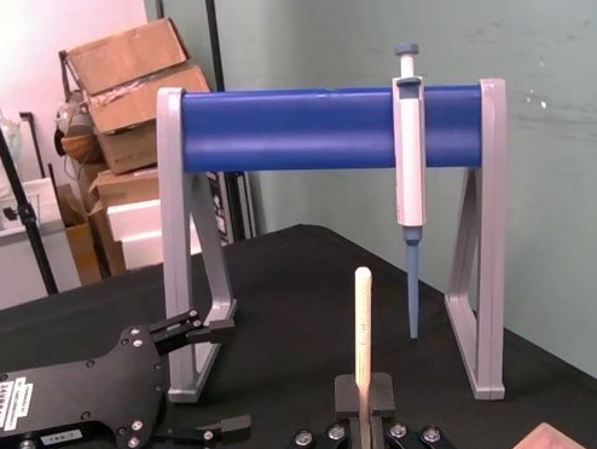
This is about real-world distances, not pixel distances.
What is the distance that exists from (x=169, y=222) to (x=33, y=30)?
7.198 feet

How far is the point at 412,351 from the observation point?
498 millimetres

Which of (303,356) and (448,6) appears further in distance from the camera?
(448,6)

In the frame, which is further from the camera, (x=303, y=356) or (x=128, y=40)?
(x=128, y=40)

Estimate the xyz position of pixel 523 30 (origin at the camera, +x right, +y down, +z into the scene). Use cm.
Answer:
(34.2, -29.5, 69.1)

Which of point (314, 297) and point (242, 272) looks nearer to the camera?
point (314, 297)

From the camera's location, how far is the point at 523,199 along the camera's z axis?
76.9 cm

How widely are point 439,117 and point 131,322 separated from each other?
1.390ft

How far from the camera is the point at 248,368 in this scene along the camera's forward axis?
0.495m

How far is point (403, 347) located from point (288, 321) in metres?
0.140

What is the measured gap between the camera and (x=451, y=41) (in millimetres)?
814

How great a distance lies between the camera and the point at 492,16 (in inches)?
28.81

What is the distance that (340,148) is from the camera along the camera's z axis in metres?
0.408

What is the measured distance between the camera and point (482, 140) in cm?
38.9

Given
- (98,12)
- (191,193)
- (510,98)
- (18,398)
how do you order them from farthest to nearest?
(98,12) > (510,98) > (191,193) > (18,398)

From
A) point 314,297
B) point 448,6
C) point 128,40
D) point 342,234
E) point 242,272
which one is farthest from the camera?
point 128,40

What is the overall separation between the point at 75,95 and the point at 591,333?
6.219ft

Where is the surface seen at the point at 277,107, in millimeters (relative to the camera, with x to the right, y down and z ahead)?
(-18, -101, 410)

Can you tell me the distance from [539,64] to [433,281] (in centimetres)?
49.5

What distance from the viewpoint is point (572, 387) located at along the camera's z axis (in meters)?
0.428

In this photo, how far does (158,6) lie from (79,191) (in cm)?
94.2

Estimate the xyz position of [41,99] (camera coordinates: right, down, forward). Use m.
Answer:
(-1.175, -0.573, 2.254)

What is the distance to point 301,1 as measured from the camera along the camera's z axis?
46.64 inches
